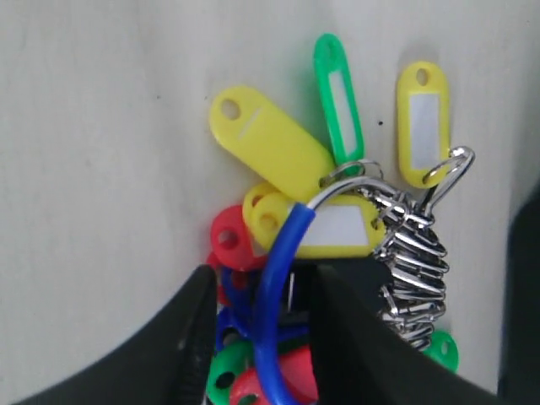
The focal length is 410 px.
- TCP correction for the yellow tag at (250,126): 0 centimetres left / 4 centimetres up.
